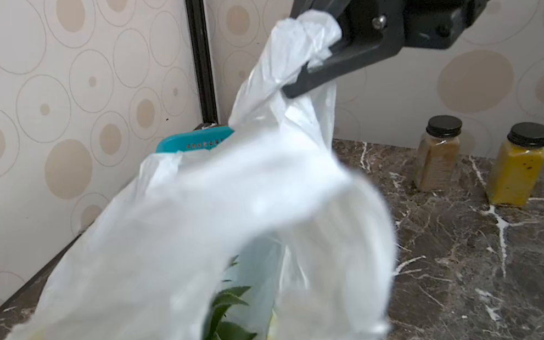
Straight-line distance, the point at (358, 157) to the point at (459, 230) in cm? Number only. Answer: 22.2
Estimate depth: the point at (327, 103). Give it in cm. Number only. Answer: 24.4
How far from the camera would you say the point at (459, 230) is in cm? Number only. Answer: 60.4
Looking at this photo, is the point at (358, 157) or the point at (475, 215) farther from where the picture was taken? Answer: point at (358, 157)
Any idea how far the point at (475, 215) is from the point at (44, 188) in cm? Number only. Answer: 68.7
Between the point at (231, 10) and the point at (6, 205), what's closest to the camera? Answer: point at (6, 205)
